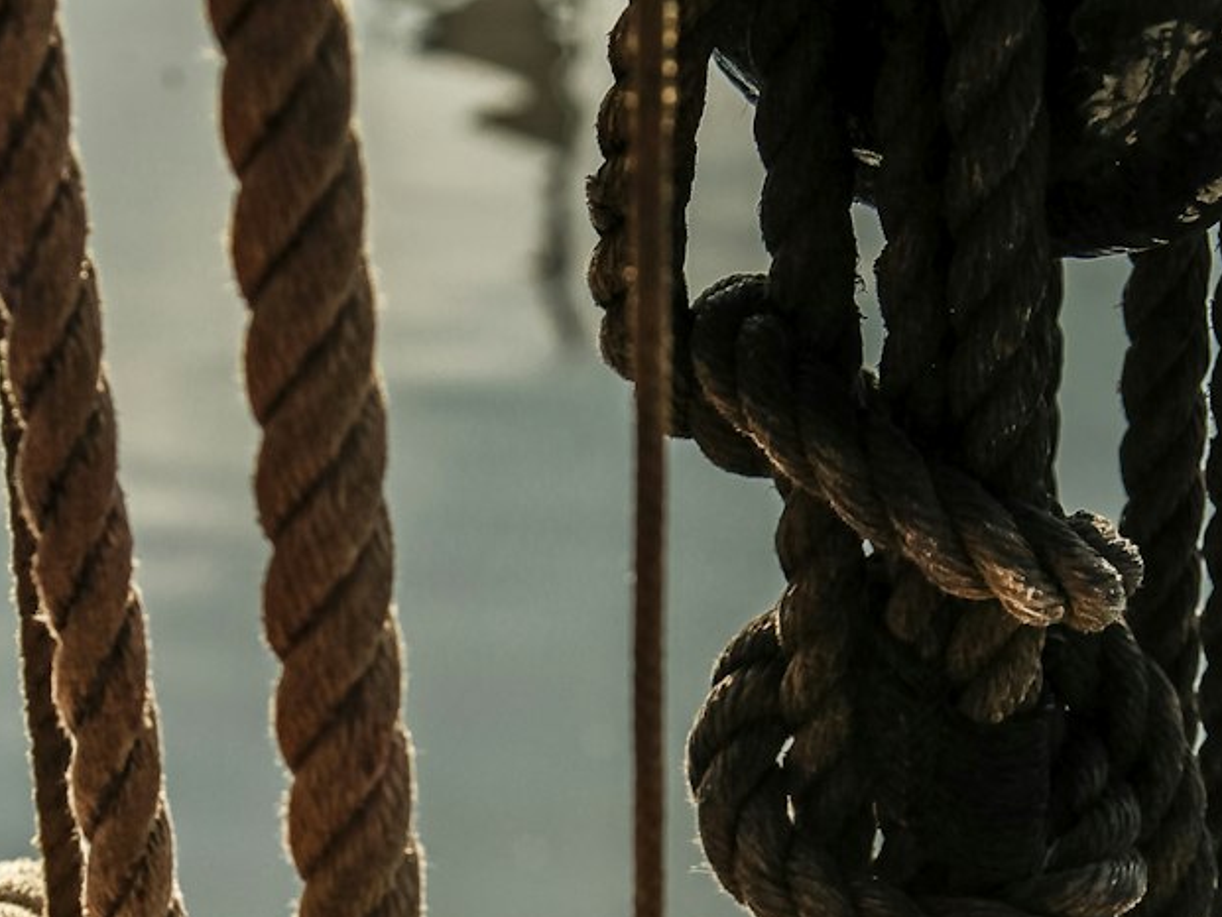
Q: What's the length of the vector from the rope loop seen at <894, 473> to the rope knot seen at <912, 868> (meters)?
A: 0.129 meters.
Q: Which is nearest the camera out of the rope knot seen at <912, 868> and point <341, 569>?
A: Point <341, 569>.
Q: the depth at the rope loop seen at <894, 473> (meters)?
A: 1.064 meters.
